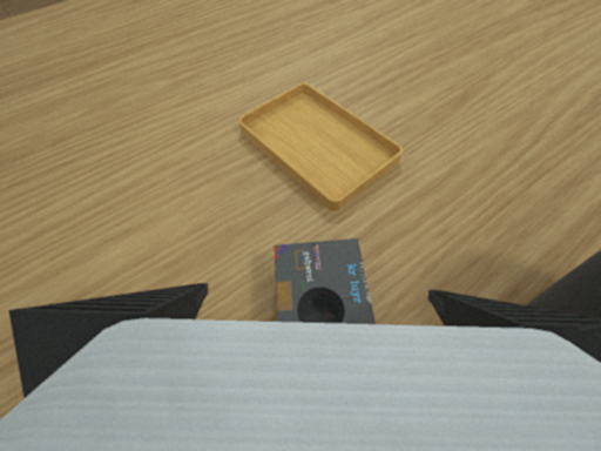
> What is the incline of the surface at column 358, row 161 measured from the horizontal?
0°.
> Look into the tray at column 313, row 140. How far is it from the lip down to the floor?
9 mm.
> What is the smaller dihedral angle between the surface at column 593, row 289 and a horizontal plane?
87°.
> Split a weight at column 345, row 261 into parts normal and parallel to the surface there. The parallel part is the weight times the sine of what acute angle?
0°.
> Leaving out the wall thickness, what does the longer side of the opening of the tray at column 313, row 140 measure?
107 mm.
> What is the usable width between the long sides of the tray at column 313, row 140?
69 mm.
